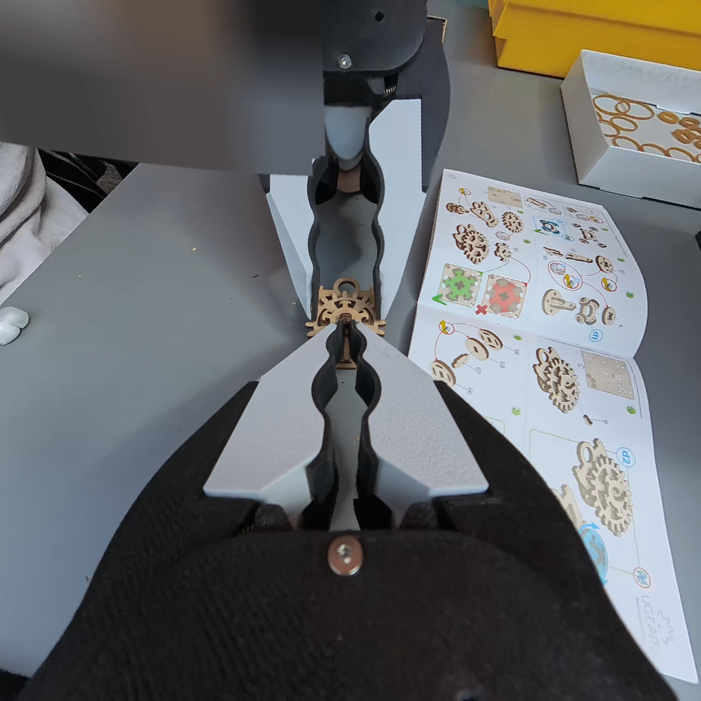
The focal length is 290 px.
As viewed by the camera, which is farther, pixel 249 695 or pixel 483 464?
pixel 483 464

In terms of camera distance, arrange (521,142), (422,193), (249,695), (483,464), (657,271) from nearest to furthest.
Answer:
(249,695), (483,464), (422,193), (657,271), (521,142)

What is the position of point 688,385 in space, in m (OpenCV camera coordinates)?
(0.211, 0.022, 0.184)

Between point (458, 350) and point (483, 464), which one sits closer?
point (483, 464)

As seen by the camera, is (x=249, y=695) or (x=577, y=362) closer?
(x=249, y=695)

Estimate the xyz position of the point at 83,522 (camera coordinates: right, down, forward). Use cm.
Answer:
(-12.0, 7.7, 13.2)

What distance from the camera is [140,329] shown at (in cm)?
17.5

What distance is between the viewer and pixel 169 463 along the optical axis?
0.229ft

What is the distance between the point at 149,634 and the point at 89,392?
160 mm

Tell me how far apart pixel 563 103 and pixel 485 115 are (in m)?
0.11

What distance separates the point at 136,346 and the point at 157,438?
58 mm

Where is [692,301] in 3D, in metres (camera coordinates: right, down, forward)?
(0.249, -0.036, 0.215)

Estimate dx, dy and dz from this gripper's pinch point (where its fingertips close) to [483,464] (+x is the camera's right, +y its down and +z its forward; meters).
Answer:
(0.033, 0.040, -0.084)

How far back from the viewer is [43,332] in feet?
0.56

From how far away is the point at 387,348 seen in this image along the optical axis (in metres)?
0.11

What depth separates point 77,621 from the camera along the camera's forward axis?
0.151 feet

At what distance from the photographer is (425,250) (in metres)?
0.22

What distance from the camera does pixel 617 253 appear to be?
21.1cm

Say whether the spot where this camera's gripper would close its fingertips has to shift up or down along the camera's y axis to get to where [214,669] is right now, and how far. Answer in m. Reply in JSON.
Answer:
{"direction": "down", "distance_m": 0.055}

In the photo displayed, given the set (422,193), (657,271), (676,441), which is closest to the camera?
(422,193)

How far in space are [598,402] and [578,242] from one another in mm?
120

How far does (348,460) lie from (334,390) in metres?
0.06

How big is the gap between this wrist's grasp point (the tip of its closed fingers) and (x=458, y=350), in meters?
0.07

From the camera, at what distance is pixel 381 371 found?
100 mm

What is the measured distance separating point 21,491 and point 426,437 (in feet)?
0.61

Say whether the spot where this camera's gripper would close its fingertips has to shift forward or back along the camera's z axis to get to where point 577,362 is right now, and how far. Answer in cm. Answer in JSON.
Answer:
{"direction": "forward", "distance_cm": 2.9}

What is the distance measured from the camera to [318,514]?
0.456 feet
